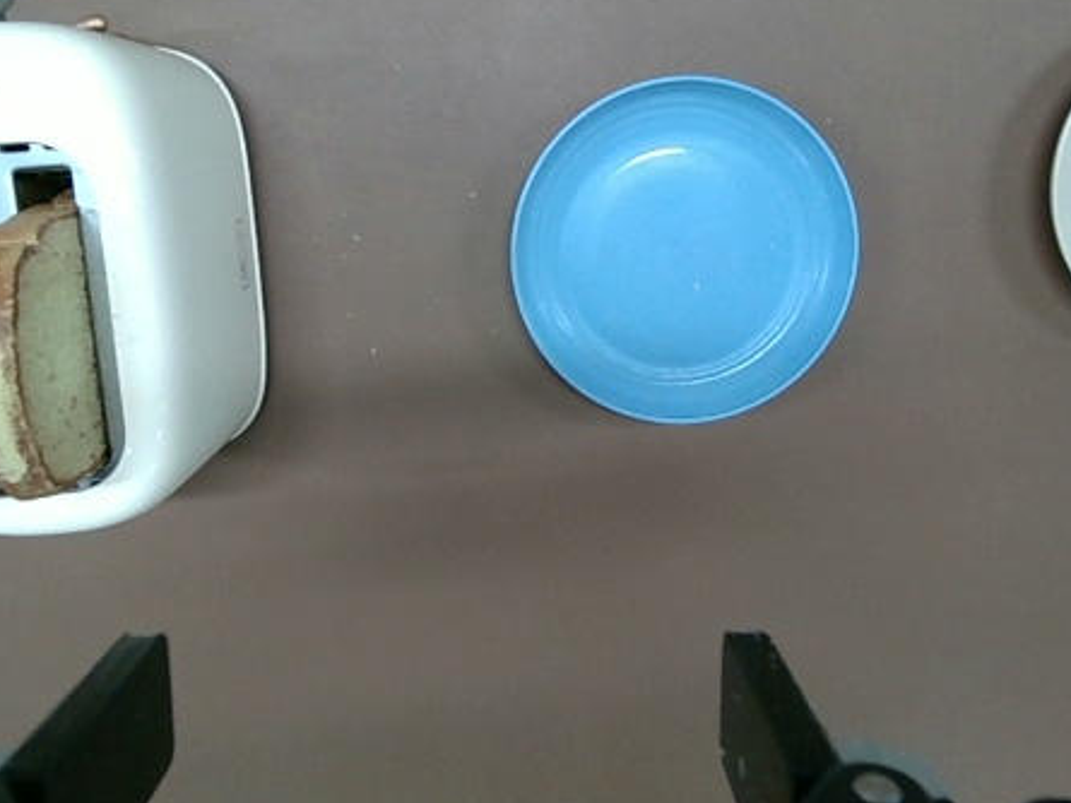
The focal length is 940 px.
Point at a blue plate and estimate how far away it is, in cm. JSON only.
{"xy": [684, 232], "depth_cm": 54.6}
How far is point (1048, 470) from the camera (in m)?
0.576
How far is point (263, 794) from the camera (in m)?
0.605
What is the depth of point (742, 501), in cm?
57.7
